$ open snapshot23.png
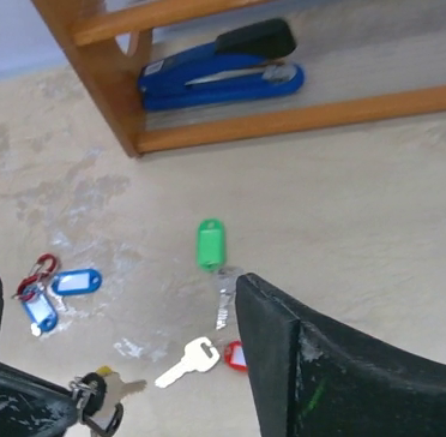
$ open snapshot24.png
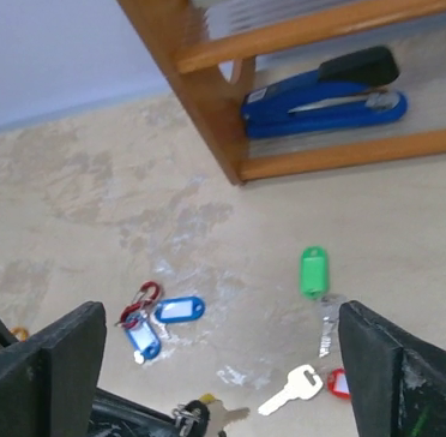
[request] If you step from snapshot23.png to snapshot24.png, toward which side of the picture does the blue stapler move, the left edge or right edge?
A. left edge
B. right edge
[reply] B.
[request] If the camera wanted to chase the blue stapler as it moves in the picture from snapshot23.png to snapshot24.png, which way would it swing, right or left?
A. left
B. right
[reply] B.
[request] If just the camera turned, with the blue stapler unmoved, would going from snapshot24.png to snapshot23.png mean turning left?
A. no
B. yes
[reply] A.
